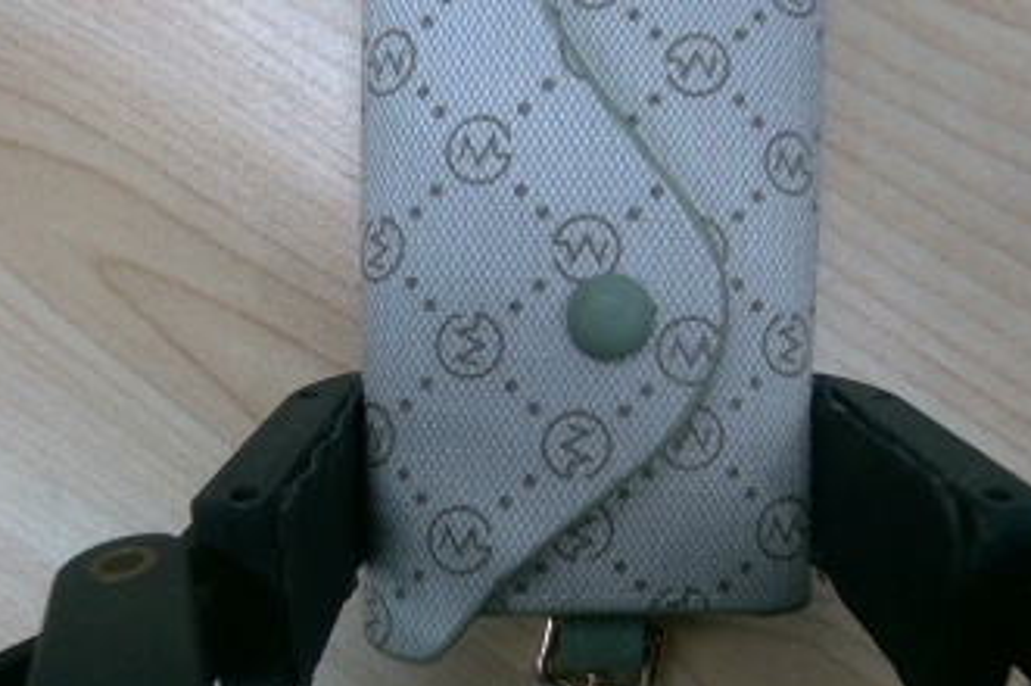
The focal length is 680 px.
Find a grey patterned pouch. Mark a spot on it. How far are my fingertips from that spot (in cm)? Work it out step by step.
Where the fingertips would meet: at (582, 413), depth ≈ 11.2 cm
Grey patterned pouch: at (590, 129), depth ≈ 7.3 cm
Ahead = object depth - fingertip depth = 7.3 - 11.2 = -3.9 cm
Right of the fingertips ≈ -0.2 cm
Down from the fingertips ≈ -3.3 cm
Straight-line distance = √(ahead² + right² + down²) = √((-3.9)² + (-0.2)² + (-3.3)²) = 5.1 cm
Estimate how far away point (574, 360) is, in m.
0.074
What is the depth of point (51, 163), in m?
0.109
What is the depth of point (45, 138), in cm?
10.9
